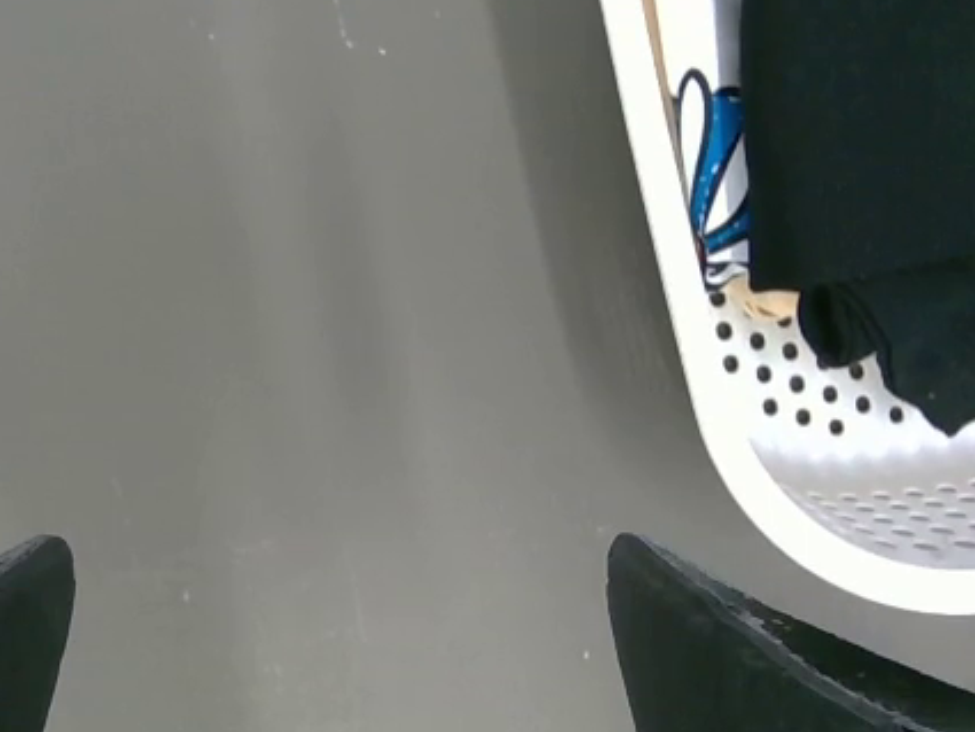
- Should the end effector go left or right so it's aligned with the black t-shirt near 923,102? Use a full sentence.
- To grasp the black t-shirt near 923,102, the jaws have to slide right.
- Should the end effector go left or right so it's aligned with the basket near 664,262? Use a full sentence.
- To grasp the basket near 664,262, the jaws have to slide right.
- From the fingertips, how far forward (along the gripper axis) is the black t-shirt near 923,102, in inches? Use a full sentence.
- Measured along the approach axis, the fingertips are short of the black t-shirt near 923,102 by 5.0 in.
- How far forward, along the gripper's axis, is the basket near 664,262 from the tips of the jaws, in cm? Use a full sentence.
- The gripper's remaining advance to be level with the basket near 664,262 is 10.4 cm.
